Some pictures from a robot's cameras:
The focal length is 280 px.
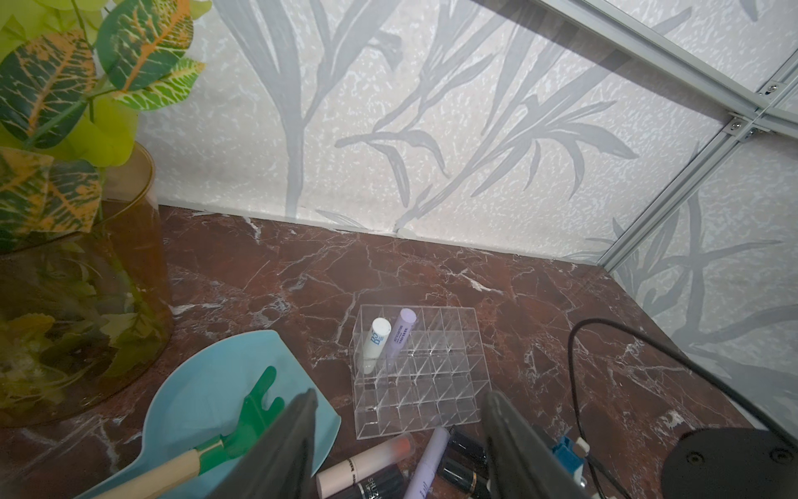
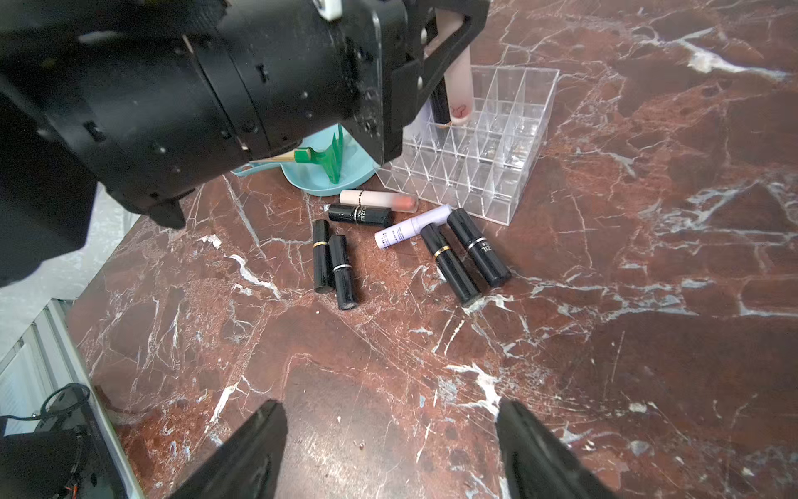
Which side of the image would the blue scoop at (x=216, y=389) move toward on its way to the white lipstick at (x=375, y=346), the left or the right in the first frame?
right
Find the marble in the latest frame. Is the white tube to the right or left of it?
left
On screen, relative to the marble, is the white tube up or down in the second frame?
up
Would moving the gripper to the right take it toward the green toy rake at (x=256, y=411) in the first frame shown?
no
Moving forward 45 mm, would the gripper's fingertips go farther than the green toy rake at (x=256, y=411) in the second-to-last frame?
no
